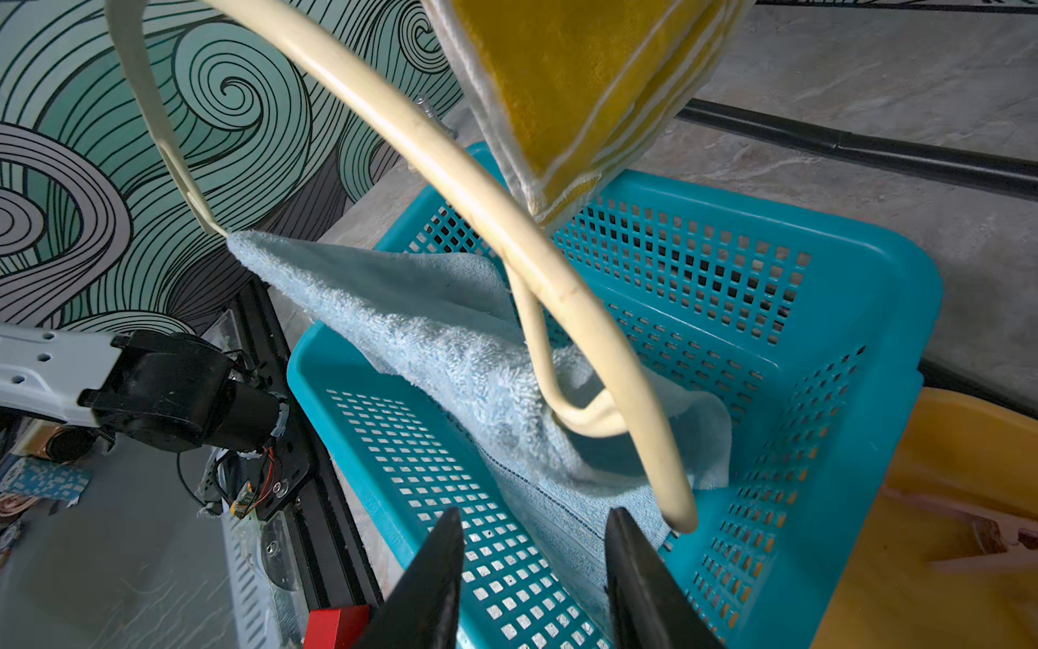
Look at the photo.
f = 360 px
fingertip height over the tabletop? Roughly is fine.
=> Approx. 0.19 metres.
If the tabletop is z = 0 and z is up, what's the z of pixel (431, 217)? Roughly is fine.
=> Approx. 0.08 metres.
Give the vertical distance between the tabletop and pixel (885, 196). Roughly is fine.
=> Approx. 0.00 metres.
